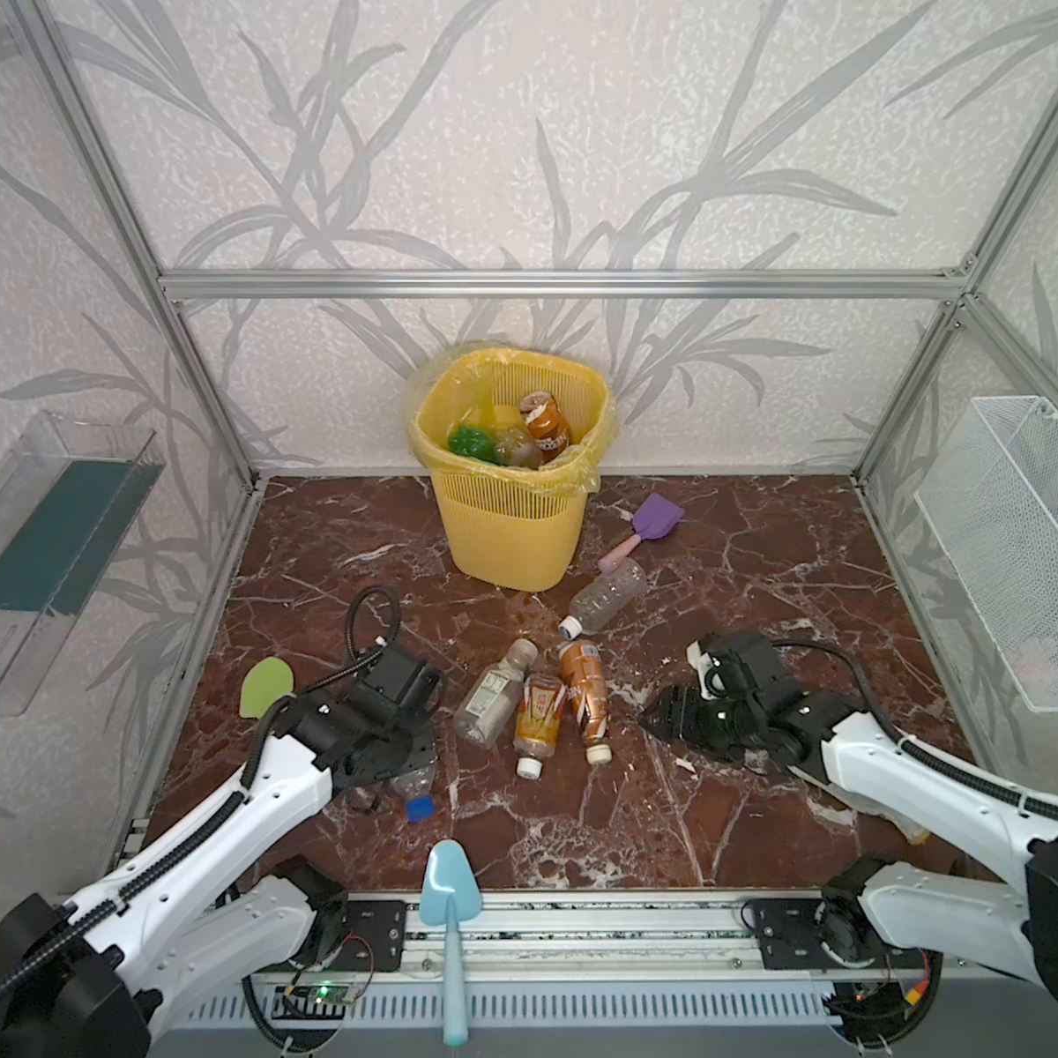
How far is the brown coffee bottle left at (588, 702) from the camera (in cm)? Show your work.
Endpoints: (578, 639), (597, 765)
Actual span: about 16.9 cm
Apparent span = sqrt((597 - 578)^2 + (765 - 639)^2) = 127 px
Focal length: about 650 px
Distance from the camera = focal length * actual span / apparent span = 650 * 16.9 / 127 = 86.5 cm
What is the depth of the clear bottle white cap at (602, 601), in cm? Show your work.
Endpoints: (558, 625), (647, 577)
Actual span: about 16.7 cm
Apparent span = sqrt((647 - 558)^2 + (625 - 577)^2) = 101 px
Distance from the camera = focal length * actual span / apparent span = 650 * 16.7 / 101 = 107.5 cm
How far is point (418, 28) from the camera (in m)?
0.751
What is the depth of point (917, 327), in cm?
105.4
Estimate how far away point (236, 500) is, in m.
1.270
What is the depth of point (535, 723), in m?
0.865
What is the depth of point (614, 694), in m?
0.953
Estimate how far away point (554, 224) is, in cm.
92.7
